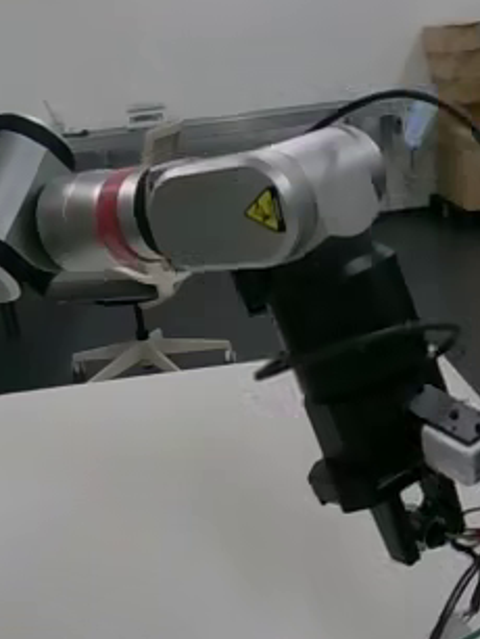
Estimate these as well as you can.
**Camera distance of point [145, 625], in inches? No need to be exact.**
28 in

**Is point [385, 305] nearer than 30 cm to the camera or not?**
no

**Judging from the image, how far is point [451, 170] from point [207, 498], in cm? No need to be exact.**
420 cm

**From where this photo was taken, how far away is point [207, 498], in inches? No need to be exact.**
36 in

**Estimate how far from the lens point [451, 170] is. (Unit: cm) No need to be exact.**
479 cm

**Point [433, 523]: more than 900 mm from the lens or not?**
no

